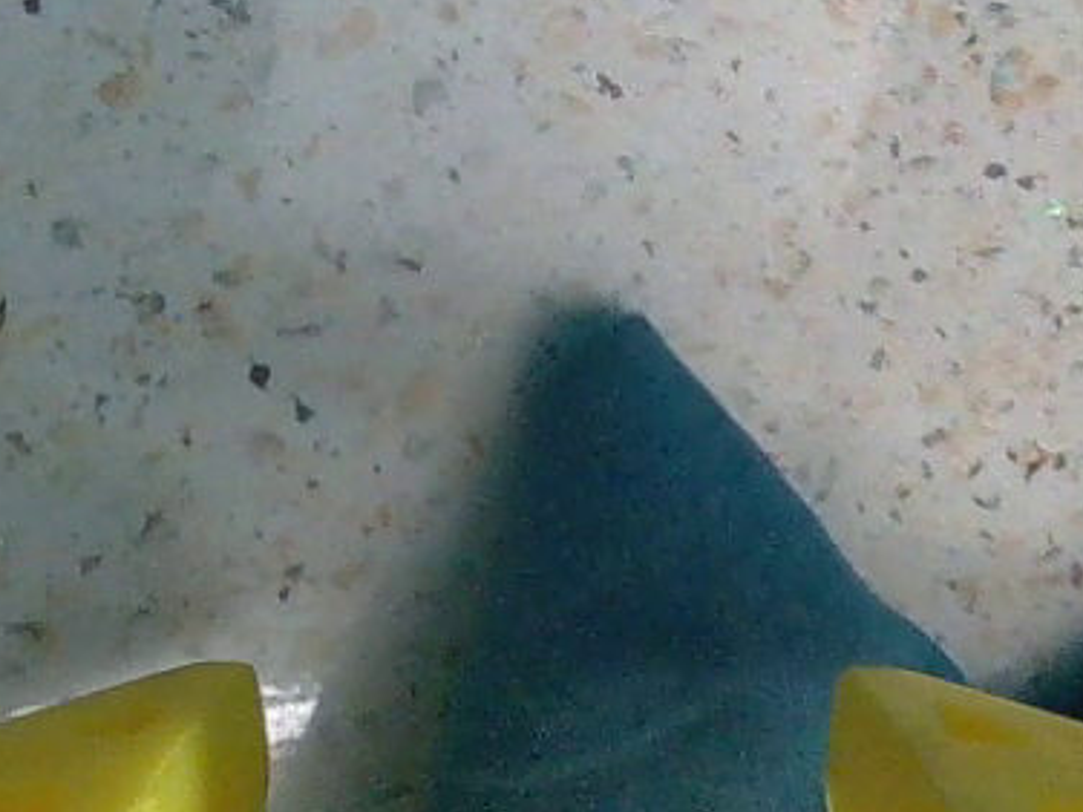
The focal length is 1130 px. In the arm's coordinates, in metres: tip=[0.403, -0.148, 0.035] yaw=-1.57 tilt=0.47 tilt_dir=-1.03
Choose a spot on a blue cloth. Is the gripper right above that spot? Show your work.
Blue cloth: pixel (632, 692)
Where the gripper would land: (498, 659)
Gap right in the picture ≈ 0.012 m
Gap up in the picture ≈ -0.003 m
Picture right, in the arm's axes = (cos(yaw), sin(yaw)) = (cos(-1.57), sin(-1.57)) = (0.001, -1.000)
Picture up, in the arm's axes = (-sin(yaw), cos(yaw)) = (1.000, 0.001)
Move = gap right × picture right + gap up × picture up = 0.012 × (0.001, -1.000) + (-0.003) × (1.000, 0.001) = (-0.003, -0.012) m
Target = tip + move = (0.403, -0.148) + (-0.003, -0.012) = (0.400, -0.160) m
Distance to move = √((-0.003)² + (-0.012)²) = 0.012 m
Lined up (within 0.02 m)? 0.012 < 0.02, so yes
